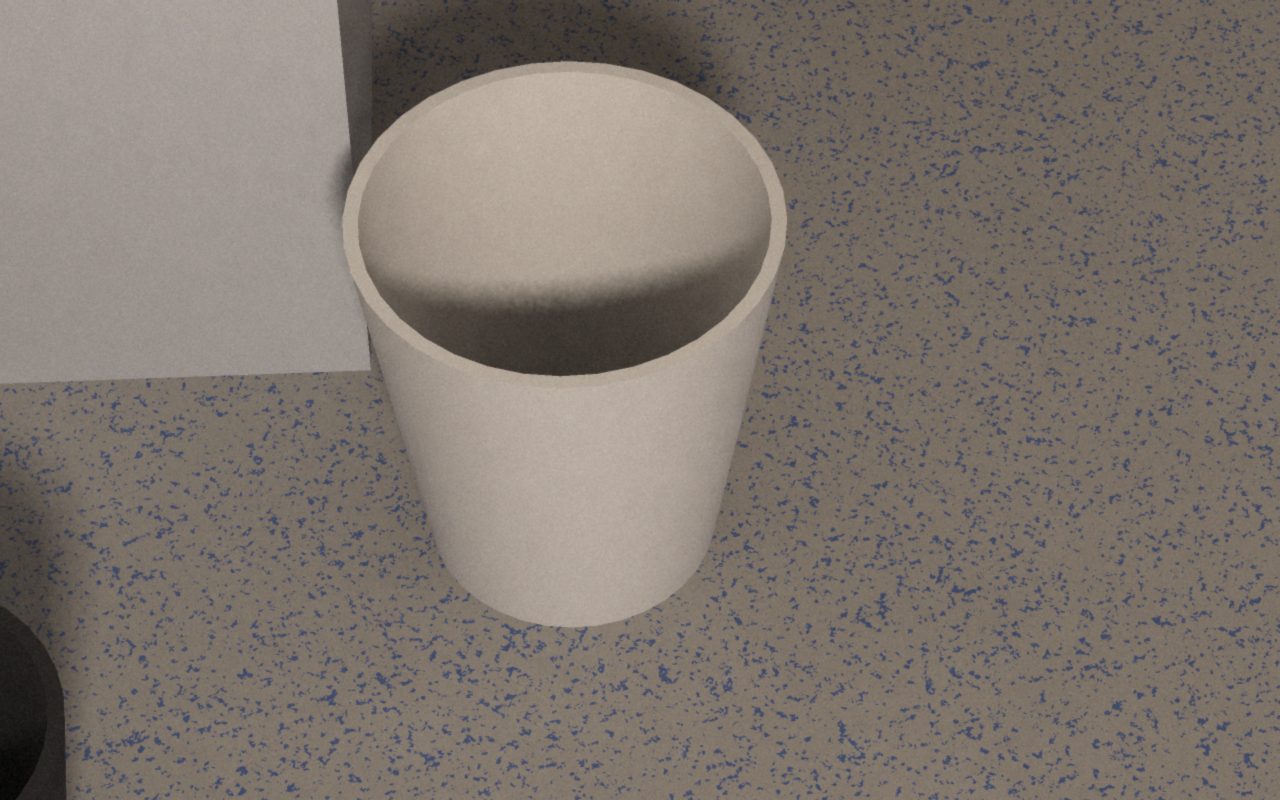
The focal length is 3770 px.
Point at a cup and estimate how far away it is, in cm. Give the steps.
Pixel: (567, 280)
Endpoints: (515, 67), (678, 588)
Apparent size = sqrt((678 - 515)^2 + (588 - 67)^2) = 546 px
Physical size ≈ 11.5 cm
Depth = focal length * physical size / apparent size = 3770 * 11.5 / 546 = 79.4 cm
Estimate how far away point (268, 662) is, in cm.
78.0
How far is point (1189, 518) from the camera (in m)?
0.803
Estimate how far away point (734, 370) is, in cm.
73.2
